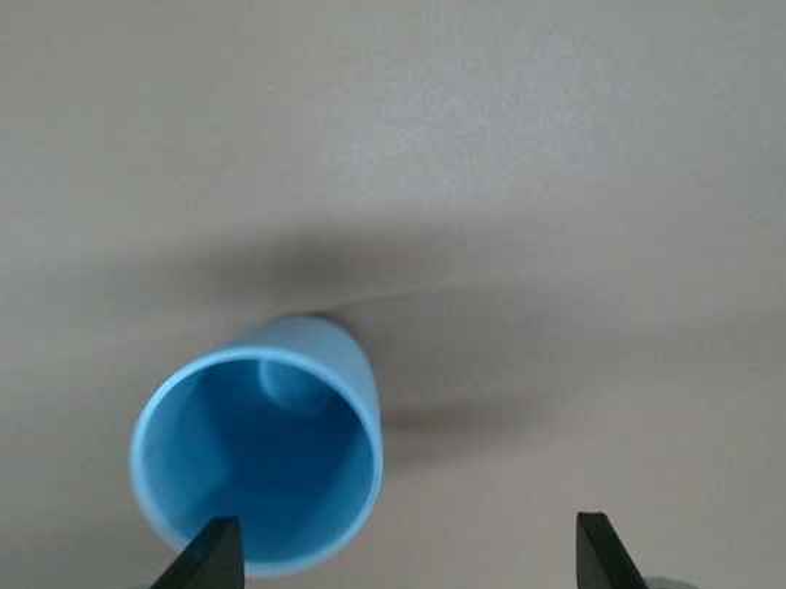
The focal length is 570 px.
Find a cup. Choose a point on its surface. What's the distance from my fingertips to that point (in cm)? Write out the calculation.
Where the fingertips would meet: at (409, 525), depth ~ 16.4 cm
Cup: at (259, 434), depth ~ 26.6 cm
Ahead = object depth - fingertip depth = 26.6 - 16.4 = 10.2 cm
Right of the fingertips ~ -7.7 cm
Down from the fingertips ~ -0.5 cm
Distance = sqrt(ahead**2 + right**2 + down**2) = sqrt(10.2**2 + (-7.7)**2 + (-0.5)**2) = 12.8 cm
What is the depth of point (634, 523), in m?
0.321
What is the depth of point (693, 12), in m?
0.262
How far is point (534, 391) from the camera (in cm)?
29.9
